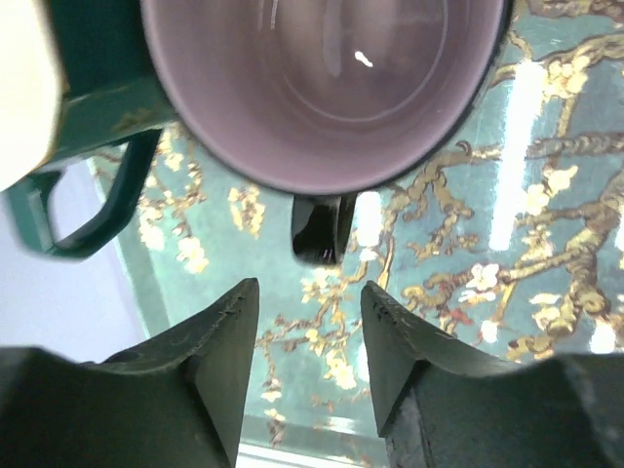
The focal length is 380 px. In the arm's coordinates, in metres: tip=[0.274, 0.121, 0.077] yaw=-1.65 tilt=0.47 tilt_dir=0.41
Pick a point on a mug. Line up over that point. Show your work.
Mug: pixel (322, 97)
Spot straight below the gripper: (337, 222)
Offset right in the picture ≈ -0.008 m
Offset up in the picture ≈ 0.064 m
Picture right, in the arm's axes = (cos(yaw), sin(yaw)) = (cos(-1.65), sin(-1.65)) = (-0.079, -0.997)
Picture up, in the arm's axes = (-sin(yaw), cos(yaw)) = (0.997, -0.079)
Move = offset right · picture right + offset up · picture up = -0.008 · (-0.079, -0.997) + 0.064 · (0.997, -0.079) = (0.064, 0.003) m
New position = tip + move = (0.274, 0.121) + (0.064, 0.003) = (0.338, 0.124) m
Length of the move = √(0.064² + 0.003²) = 0.064 m
Already lined up (within 0.02 m)? 0.064 ≥ 0.02, so no
